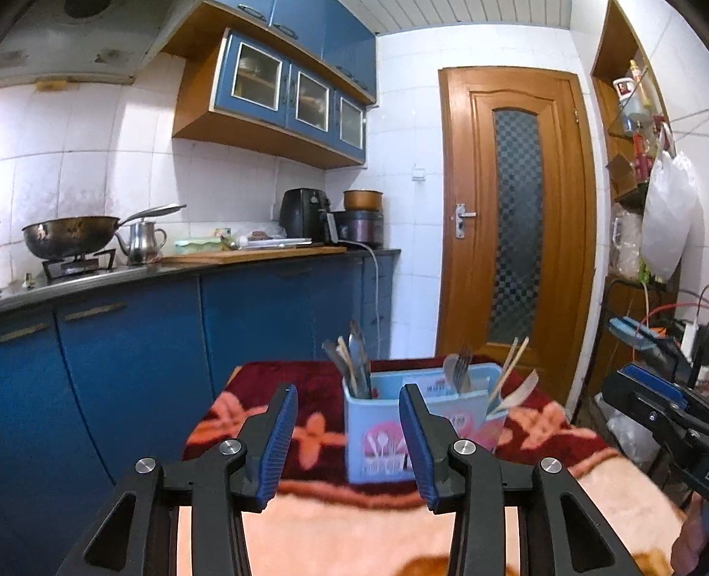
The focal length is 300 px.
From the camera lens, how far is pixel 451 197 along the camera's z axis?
4.774 feet

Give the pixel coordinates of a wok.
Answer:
(70, 235)

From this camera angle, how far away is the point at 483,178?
1355 mm

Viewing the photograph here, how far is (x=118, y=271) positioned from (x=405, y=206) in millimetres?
1482

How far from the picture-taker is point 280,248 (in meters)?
1.041

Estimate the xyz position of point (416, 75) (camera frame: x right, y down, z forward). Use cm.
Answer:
(38.2, -134.0, 147.4)

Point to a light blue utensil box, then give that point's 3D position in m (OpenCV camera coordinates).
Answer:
(386, 431), at (0.032, 0.138, 0.262)

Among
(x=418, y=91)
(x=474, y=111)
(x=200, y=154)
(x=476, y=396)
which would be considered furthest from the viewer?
(x=418, y=91)

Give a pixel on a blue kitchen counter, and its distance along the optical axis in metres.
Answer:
(166, 331), 0.589 metres

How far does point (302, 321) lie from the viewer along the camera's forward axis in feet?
3.441

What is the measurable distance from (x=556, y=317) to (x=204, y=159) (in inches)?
73.80

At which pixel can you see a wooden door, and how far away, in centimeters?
(516, 225), 133.8 centimeters

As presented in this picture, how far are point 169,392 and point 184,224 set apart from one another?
0.757 m

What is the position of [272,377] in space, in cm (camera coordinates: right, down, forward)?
(-15.1, 16.2, 50.9)

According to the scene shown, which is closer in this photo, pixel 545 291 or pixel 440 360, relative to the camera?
pixel 440 360

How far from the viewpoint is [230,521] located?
0.146 ft

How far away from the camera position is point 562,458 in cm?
26.6

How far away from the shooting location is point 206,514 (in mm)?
44

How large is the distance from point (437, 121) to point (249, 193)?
1.119 m

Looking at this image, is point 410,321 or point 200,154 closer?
point 200,154

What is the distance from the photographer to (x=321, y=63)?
112.5 cm
